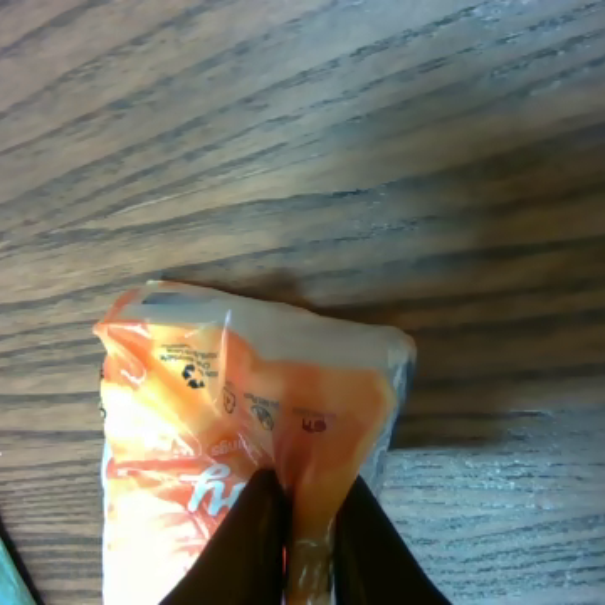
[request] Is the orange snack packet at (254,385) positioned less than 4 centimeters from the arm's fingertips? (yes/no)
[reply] Yes
